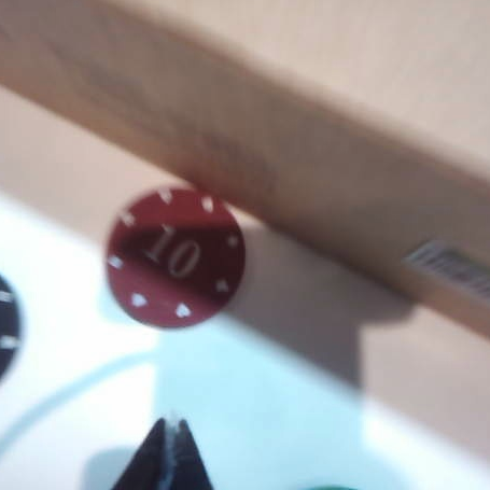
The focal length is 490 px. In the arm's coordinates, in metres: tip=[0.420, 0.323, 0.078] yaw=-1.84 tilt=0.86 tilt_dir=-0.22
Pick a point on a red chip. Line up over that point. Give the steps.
Red chip: at (176, 255)
Spot straight below the gripper: (188, 412)
Offset right in the image ≈ -0.005 m
Offset up in the image ≈ 0.039 m
Image right, in the arm's axes = (cos(yaw), sin(yaw)) = (cos(-1.84), sin(-1.84)) = (-0.266, -0.964)
Image up, in the arm's axes = (-sin(yaw), cos(yaw)) = (0.964, -0.266)
Move = offset right × image right + offset up × image up = -0.005 × (-0.266, -0.964) + 0.039 × (0.964, -0.266) = (0.039, -0.006) m
Target = tip + move = (0.420, 0.323) + (0.039, -0.006) = (0.459, 0.317) m
Length of the move = √(0.039² + (-0.006)²) = 0.039 m
Lined up before moving (within 0.02 m)? 0.039 ≥ 0.02, so no
